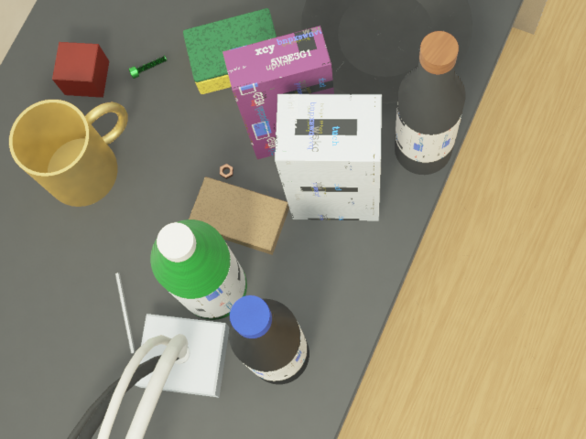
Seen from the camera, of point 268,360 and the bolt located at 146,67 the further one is the bolt located at 146,67.
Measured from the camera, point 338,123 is 30.1 inches away.
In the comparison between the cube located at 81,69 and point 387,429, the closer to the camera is the cube located at 81,69.
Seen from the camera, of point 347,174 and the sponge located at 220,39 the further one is the sponge located at 220,39.
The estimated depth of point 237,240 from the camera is 36.2 inches.
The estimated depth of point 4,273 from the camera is 37.3 inches.
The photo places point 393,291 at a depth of 35.8 inches.
